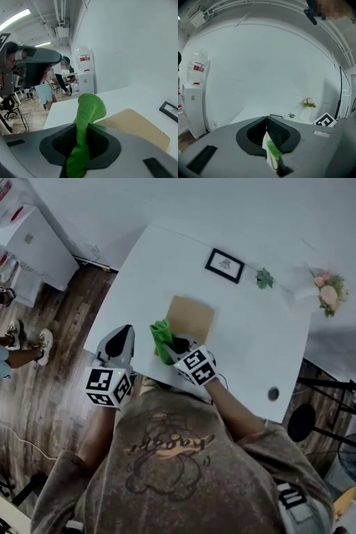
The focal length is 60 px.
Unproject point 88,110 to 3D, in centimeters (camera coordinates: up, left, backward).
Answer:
(-3.6, 0.1, -10.0)

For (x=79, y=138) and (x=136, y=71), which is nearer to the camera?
(x=79, y=138)

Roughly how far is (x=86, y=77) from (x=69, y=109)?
887mm

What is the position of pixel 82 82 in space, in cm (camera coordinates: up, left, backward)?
(12.6, 11.6, -113.4)

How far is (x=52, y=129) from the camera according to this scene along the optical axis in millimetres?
64

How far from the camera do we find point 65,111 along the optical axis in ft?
0.890

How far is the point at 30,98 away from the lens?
7.705 feet

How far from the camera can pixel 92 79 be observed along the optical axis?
3.791 ft

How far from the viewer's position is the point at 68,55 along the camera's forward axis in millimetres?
4486

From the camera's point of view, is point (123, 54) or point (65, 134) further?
point (123, 54)

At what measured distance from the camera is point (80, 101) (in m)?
0.109

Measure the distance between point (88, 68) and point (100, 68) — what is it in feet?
0.963

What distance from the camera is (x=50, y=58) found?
0.115 meters

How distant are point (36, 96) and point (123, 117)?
3778mm

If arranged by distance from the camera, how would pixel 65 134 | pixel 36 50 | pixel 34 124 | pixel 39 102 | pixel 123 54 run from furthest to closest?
1. pixel 39 102
2. pixel 34 124
3. pixel 123 54
4. pixel 36 50
5. pixel 65 134

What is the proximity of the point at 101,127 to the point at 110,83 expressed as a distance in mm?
742

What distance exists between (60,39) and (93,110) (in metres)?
5.236

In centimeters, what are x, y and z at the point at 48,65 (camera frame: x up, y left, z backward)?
(6.4, 10.3, -13.7)

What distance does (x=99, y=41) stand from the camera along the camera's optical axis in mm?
768

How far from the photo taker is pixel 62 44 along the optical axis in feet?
13.439

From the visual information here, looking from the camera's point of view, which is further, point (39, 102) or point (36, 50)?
point (39, 102)

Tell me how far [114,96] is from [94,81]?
892mm

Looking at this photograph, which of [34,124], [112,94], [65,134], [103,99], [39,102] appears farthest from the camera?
[39,102]
